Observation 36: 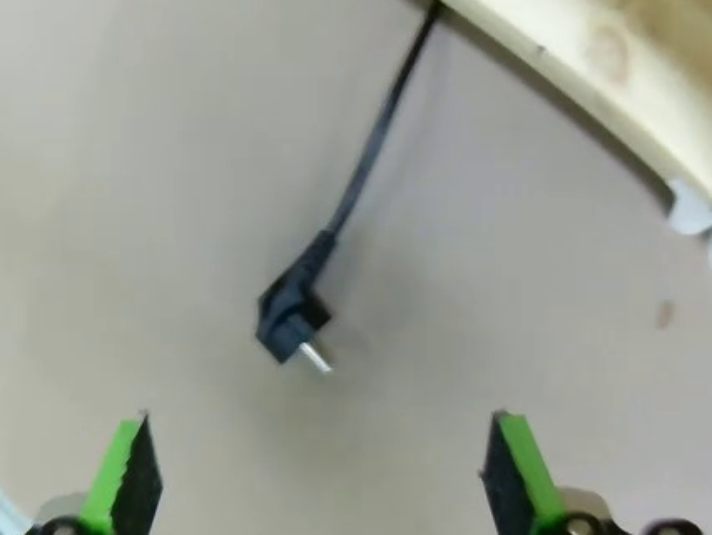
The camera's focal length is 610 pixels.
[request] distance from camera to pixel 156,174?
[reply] About 13.1 in.
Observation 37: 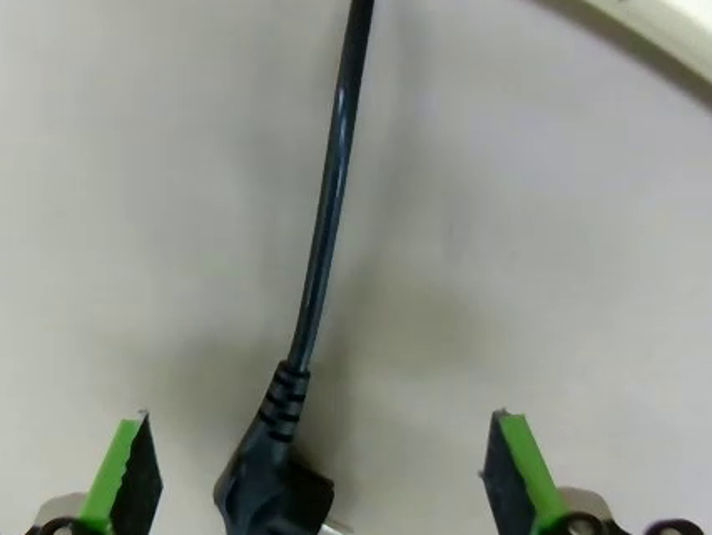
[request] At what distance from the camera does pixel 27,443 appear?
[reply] About 8.1 in.
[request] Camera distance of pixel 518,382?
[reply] About 7.8 in.
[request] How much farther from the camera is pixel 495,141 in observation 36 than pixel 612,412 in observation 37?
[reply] 4.7 in.
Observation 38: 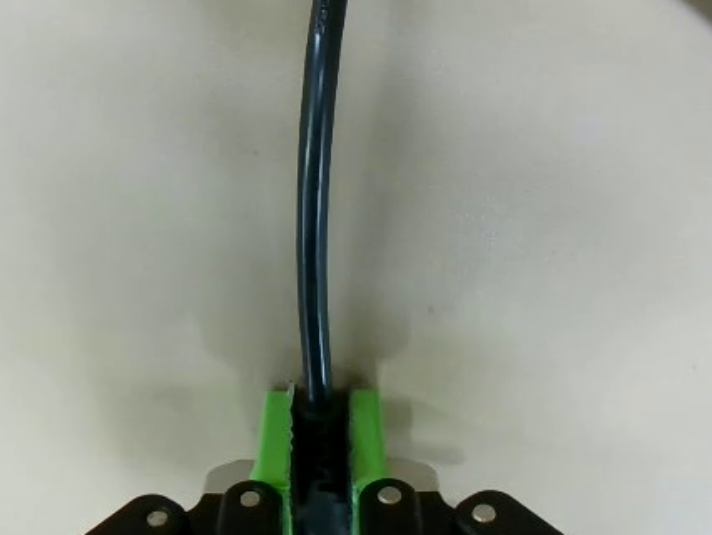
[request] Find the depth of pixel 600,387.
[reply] About 6.3 in.
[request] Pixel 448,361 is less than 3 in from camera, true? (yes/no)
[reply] No.
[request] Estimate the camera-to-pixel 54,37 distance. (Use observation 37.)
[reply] About 6.7 in.
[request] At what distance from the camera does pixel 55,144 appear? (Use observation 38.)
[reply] About 5.1 in.
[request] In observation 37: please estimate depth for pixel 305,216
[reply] About 7.3 in.
